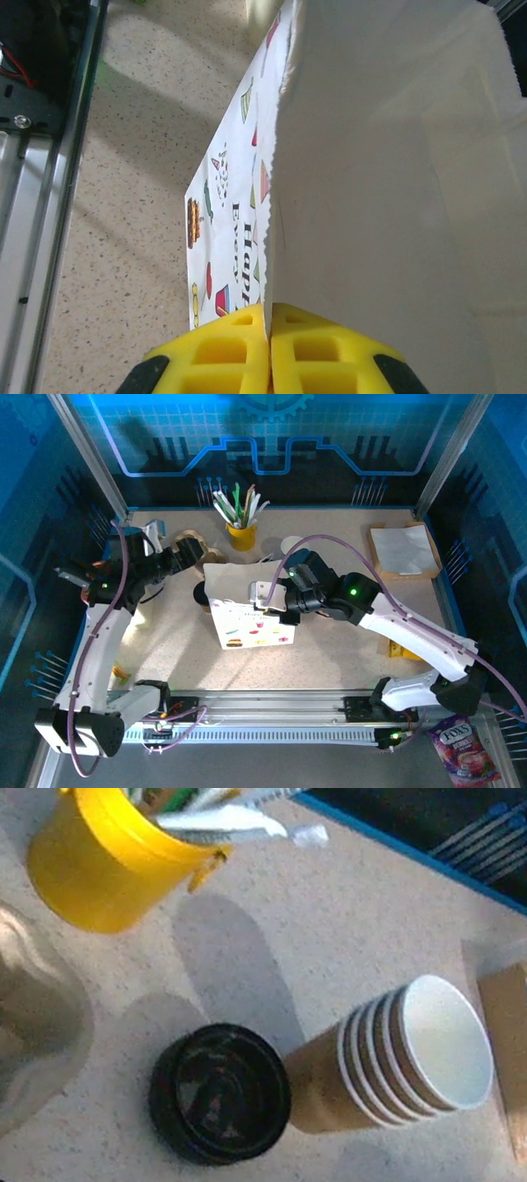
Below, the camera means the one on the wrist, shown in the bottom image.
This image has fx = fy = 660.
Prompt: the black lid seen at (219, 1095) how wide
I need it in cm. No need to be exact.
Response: About 10cm

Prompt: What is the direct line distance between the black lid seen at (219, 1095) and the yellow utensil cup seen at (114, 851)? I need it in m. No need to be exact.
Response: About 0.17m

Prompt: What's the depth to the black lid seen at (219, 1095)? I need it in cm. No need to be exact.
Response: About 43cm

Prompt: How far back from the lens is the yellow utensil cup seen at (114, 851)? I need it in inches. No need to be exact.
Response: About 15in

